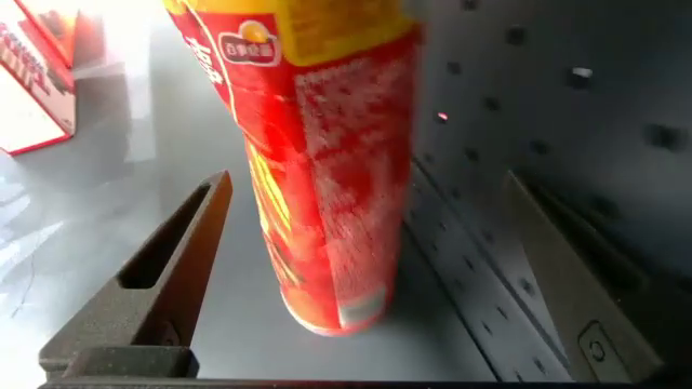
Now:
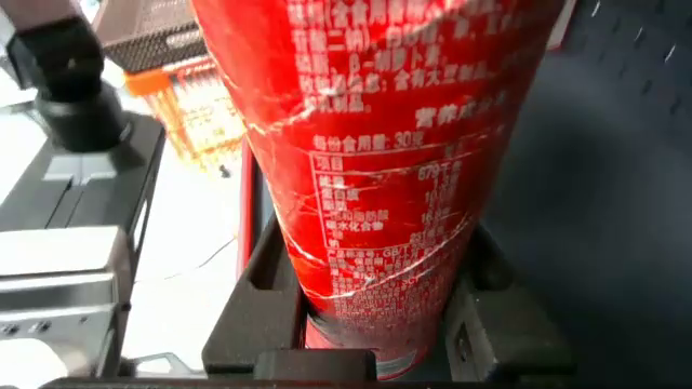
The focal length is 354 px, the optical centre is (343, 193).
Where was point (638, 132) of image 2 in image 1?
hidden
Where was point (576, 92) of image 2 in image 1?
hidden
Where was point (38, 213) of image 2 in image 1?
out of view
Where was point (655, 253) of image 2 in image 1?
hidden
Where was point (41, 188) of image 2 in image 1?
out of view
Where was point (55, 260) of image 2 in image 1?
out of view
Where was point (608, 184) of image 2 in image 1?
hidden
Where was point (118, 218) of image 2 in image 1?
out of view
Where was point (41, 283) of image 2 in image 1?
out of view
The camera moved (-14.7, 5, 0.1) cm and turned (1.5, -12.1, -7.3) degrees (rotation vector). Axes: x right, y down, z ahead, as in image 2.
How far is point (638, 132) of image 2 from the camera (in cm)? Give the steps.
In image 1: hidden, so can't triangulate
Depth ~ 27.4 cm
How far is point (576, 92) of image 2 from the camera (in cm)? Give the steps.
In image 1: hidden, so can't triangulate
Depth ~ 32.0 cm
